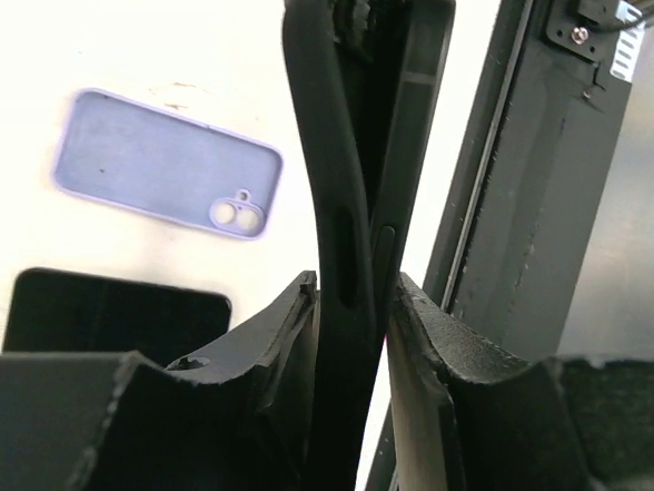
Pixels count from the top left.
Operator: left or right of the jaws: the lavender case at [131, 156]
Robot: Left
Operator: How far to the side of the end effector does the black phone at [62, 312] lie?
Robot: 20.6 cm left
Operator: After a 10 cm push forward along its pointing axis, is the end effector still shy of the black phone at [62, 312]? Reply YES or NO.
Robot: NO
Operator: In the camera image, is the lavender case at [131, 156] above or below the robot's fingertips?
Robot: Above
